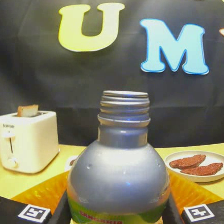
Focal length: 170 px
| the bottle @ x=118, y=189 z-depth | 8 centimetres |
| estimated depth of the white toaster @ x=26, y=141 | 34 centimetres |
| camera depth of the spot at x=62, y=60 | 66 centimetres |
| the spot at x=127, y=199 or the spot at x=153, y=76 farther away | The spot at x=153, y=76 |
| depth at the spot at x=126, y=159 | 9 centimetres |
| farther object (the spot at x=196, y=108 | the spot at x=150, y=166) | The spot at x=196, y=108 |
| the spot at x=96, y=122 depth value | 68 centimetres |
